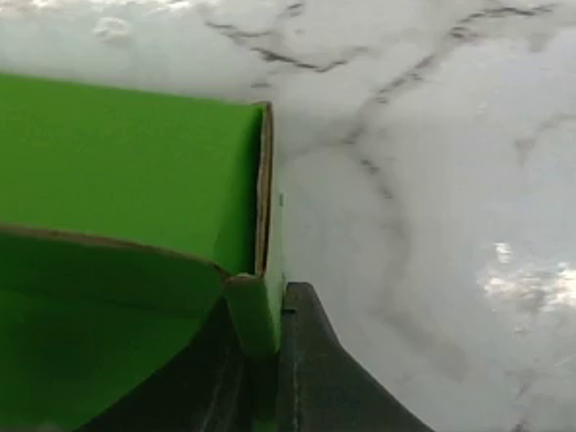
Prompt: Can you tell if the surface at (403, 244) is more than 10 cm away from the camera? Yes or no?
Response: Yes.

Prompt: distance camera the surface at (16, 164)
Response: 9.3 cm.

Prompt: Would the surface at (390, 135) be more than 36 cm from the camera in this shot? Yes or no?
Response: No.

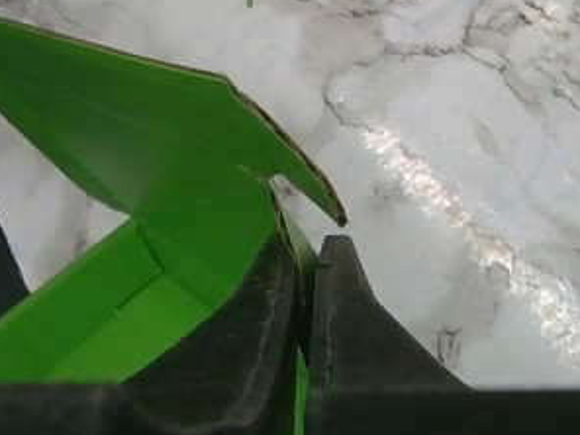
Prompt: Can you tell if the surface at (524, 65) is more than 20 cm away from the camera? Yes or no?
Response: Yes.

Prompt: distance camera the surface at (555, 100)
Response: 27.6 cm.

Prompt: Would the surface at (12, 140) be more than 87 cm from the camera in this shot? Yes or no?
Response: No.

